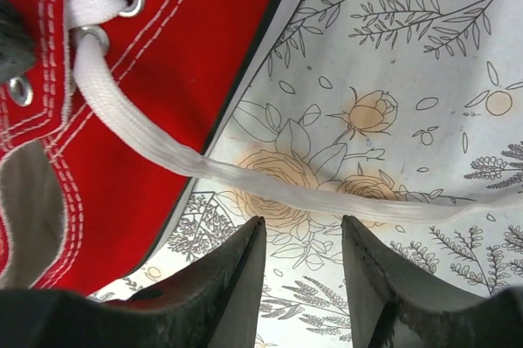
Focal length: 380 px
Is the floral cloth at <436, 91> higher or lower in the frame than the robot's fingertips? Higher.
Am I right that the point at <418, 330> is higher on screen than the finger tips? No.
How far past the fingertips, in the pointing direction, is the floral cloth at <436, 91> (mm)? Approx. 34 millimetres.
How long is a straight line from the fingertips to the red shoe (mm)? Approx. 77 millimetres.
